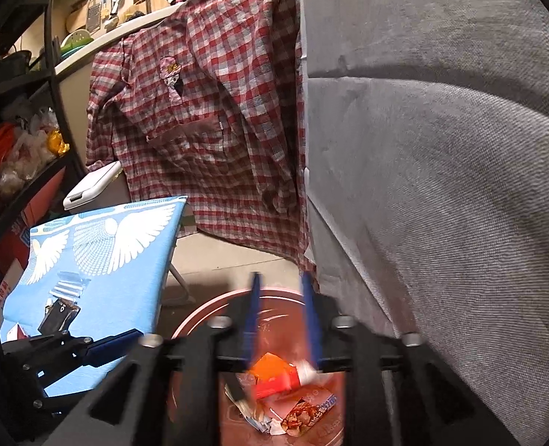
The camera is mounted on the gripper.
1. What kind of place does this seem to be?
A cluttered room in a home
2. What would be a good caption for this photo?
A gripper reaches over a round reddish-brown basin beside a blue-covered table and a hanging checked cloth.
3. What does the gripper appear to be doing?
It seems to be putting something into, or taking something out of, the round container that holds wrappers and scraps.
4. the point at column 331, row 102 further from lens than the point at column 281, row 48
nope
